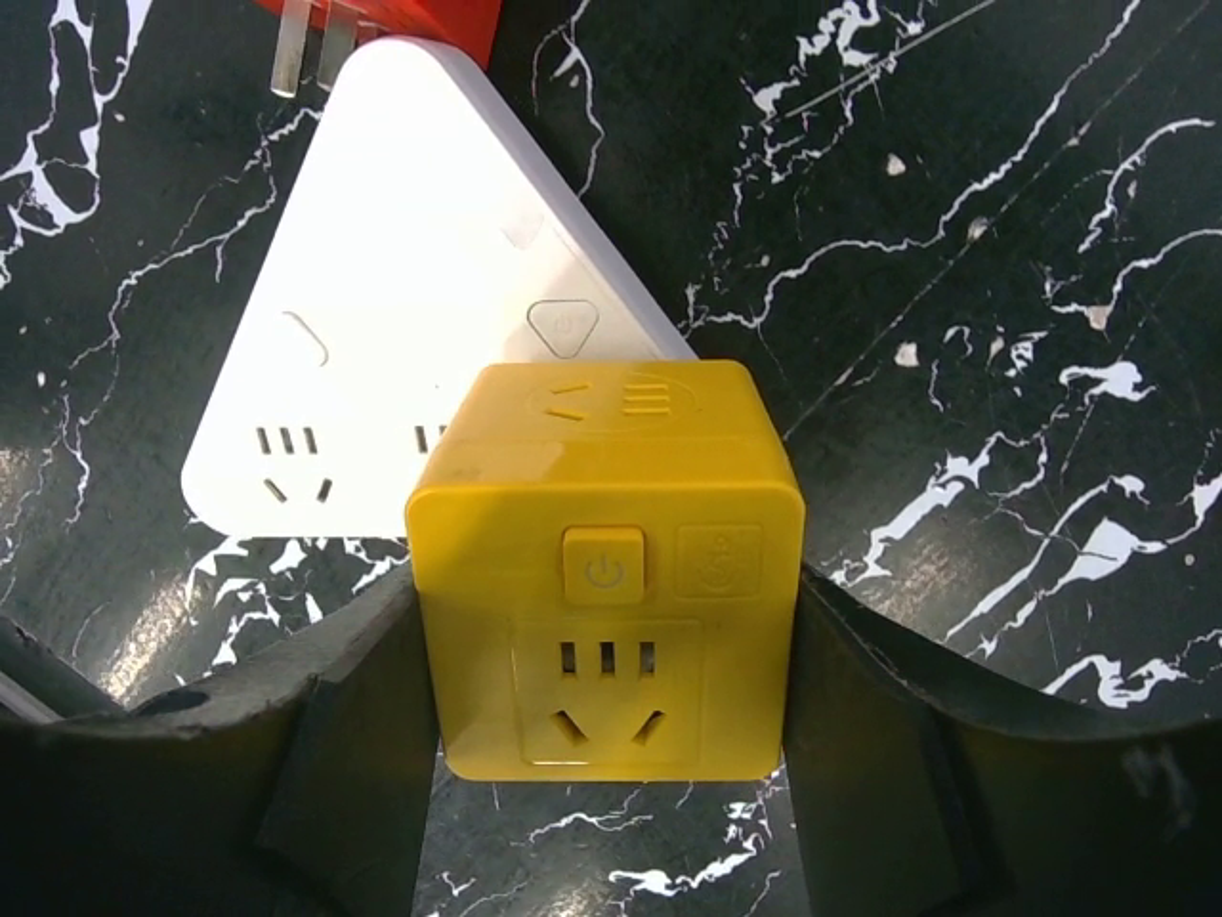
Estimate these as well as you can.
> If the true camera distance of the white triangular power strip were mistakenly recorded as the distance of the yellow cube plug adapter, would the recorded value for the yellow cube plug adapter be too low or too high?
too high
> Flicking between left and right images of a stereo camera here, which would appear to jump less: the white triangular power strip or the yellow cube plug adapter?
the white triangular power strip
